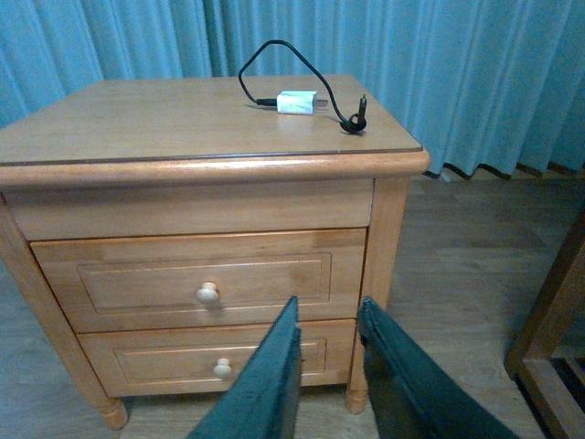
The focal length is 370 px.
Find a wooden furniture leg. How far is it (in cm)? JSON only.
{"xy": [555, 308], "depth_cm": 59.7}
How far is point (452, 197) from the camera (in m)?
1.335
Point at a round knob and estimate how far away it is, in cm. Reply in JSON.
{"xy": [222, 370], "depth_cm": 53.2}
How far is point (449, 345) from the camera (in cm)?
76.9
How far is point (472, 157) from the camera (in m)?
1.440
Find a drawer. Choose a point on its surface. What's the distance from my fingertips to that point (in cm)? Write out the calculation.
Where the fingertips would meet: at (321, 305), depth ≈ 10.0 cm
Drawer: at (122, 283), depth ≈ 44.5 cm
Forward = object depth - fingertip depth = 44.5 - 10.0 = 34.5 cm
Right of the fingertips ≈ -21.7 cm
Down from the fingertips ≈ 5.1 cm
Distance = √(forward² + right² + down²) = √(34.5² + (-21.7)² + 5.1²) = 41.1 cm
